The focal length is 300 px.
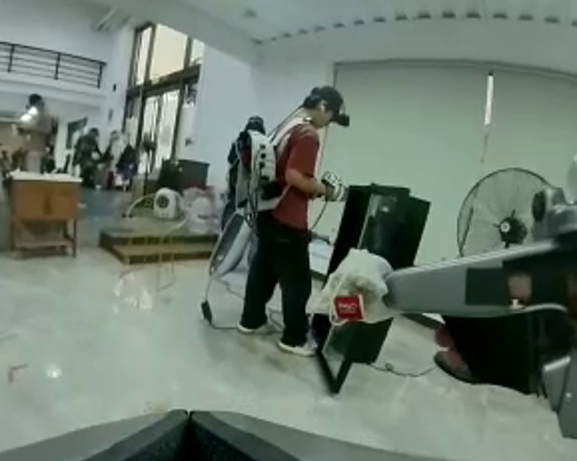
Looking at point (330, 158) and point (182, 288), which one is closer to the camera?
point (182, 288)

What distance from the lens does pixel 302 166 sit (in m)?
1.57

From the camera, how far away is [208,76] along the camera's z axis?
14.452 ft

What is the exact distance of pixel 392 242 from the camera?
4.709 ft

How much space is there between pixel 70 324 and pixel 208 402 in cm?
91.9

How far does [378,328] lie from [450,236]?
1816mm

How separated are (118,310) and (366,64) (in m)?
3.62

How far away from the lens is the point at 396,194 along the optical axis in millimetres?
1381

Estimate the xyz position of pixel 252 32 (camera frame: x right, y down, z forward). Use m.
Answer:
(-0.319, -2.574, 3.647)

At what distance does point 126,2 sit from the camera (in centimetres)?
244.3

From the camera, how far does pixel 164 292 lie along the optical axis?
2.13m

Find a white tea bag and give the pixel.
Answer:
(356, 288)

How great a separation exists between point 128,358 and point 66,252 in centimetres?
178.7

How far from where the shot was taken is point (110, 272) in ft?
7.24

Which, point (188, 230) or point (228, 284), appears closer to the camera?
point (228, 284)

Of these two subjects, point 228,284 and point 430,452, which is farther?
point 228,284

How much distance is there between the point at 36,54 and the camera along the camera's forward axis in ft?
11.38

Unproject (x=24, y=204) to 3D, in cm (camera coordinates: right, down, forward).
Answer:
(-210.8, -27.7, 184.8)
